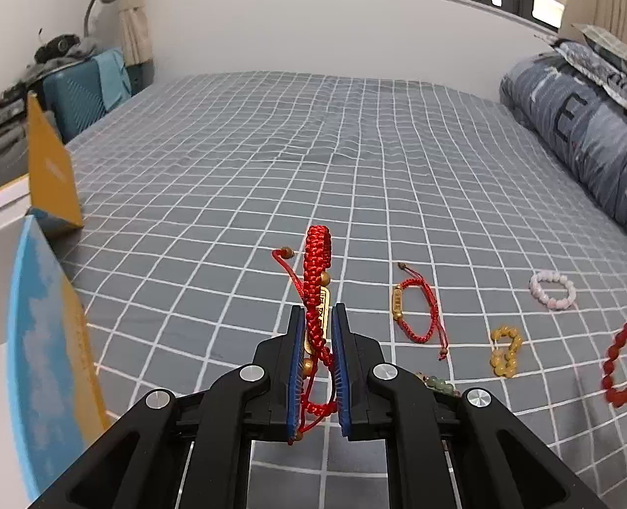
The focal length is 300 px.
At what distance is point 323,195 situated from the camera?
443mm

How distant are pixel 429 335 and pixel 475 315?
6.4 cm

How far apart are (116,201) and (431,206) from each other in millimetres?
506

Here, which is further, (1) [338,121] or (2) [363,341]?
(1) [338,121]

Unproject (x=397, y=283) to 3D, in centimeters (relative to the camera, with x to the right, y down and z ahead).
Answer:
(8.6, 3.0, 30.2)

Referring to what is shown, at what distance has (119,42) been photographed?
775 millimetres

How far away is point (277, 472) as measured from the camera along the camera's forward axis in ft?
0.532

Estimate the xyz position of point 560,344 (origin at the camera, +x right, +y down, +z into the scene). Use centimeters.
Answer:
(25.6, 9.7, 22.8)

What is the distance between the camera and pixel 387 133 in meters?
0.684

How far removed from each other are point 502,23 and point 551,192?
0.742 metres

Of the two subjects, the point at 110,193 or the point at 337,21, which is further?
the point at 337,21

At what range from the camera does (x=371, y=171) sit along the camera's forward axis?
0.518 meters

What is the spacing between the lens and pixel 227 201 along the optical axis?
0.421 m

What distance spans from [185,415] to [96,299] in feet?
0.899

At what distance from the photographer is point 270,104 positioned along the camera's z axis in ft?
2.601

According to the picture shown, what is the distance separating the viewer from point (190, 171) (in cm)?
50.0

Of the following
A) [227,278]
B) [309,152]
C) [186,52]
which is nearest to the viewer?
[227,278]

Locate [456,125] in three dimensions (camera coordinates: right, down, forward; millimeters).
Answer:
(407, -366, 741)

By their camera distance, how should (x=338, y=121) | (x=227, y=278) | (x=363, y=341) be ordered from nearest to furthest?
1. (x=363, y=341)
2. (x=227, y=278)
3. (x=338, y=121)

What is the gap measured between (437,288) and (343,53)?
3.173ft

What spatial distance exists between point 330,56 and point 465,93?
0.517 meters

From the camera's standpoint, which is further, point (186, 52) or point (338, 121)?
point (186, 52)

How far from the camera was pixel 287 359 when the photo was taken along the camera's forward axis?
8.4 cm
